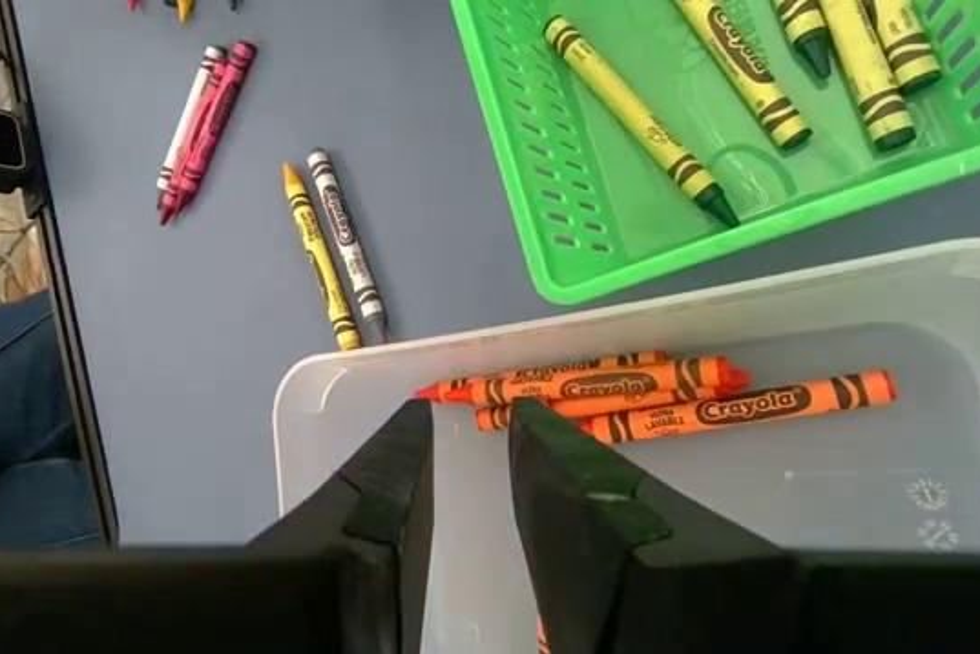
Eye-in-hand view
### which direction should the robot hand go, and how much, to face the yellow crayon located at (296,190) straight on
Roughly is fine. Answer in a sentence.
Getting the TCP in line with the yellow crayon located at (296,190) takes 6 centimeters to the left and 2 centimeters up.

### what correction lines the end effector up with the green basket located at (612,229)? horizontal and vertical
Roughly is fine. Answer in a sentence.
Centering the claw on the green basket means moving it 5 centimeters to the right and 2 centimeters up.

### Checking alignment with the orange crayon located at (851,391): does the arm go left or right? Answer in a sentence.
Relative to the gripper, the orange crayon located at (851,391) is on the right.

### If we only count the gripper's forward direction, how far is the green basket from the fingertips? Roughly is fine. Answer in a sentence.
The remaining forward travel before the fingers are even with the green basket is 9 centimeters.

